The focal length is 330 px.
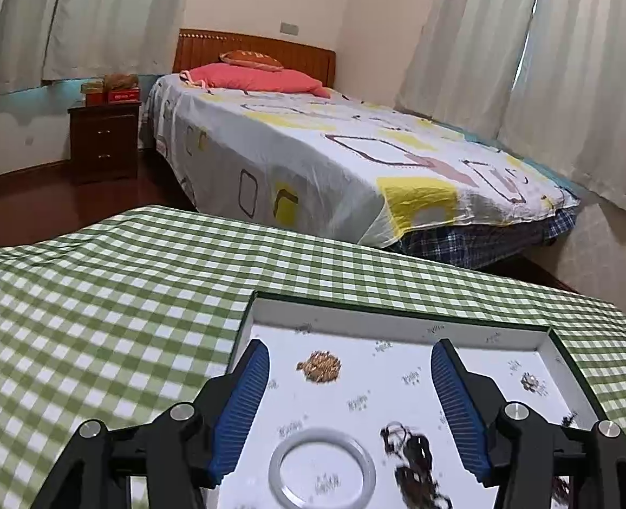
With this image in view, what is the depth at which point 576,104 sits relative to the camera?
1117mm

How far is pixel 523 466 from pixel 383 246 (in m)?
0.472

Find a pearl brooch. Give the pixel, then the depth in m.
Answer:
[531,382], 0.273 m

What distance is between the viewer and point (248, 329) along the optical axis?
0.284 metres

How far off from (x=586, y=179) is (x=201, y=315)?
1737mm

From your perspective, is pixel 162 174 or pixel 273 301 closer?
pixel 273 301

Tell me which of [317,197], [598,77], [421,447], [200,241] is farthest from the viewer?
[598,77]

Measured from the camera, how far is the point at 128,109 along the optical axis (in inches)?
63.21

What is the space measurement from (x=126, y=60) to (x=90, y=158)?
0.667 m

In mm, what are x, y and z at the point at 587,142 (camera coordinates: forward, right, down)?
(1122, 1278, -552)

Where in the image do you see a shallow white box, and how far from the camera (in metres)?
(405, 328), 0.304 metres

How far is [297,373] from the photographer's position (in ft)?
0.854

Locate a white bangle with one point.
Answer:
(321, 475)

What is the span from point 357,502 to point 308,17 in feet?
9.829

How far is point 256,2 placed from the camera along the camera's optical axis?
198.5 cm

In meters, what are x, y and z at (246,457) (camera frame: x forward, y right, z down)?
(0.189, -0.048, 0.132)

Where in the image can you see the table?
[53,326]

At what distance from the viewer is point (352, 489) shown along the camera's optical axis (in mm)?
176

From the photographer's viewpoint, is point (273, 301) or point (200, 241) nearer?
point (273, 301)

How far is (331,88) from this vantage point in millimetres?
2680

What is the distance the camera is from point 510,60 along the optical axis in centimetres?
135.9

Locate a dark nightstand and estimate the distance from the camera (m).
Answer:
[105,141], 1.622 m
